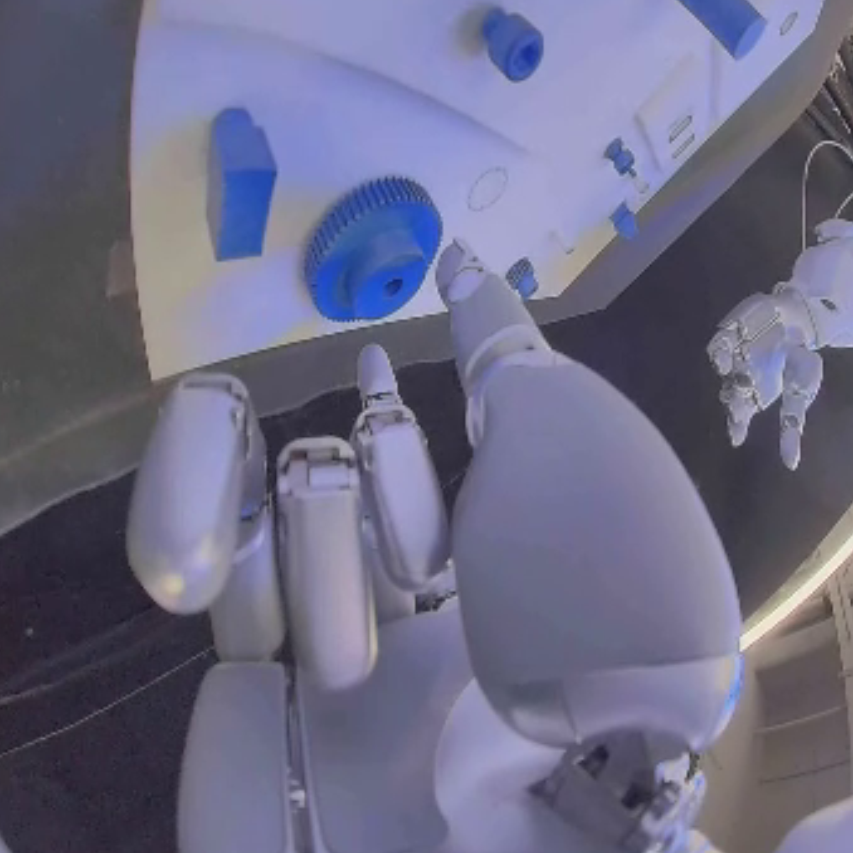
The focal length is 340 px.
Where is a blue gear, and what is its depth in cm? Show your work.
Position in the image: (381, 242)
Opposite edges: (338, 317), (406, 180)
Size in the image = sqrt((406 - 338)**2 + (317 - 180)**2) = 153 px
True size ~ 5.3 cm
Depth = focal length * true size / size in the image = 340 * 5.3 / 153 = 11.8 cm
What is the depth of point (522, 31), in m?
0.064
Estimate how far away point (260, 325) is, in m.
0.130
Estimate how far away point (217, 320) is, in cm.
10.9
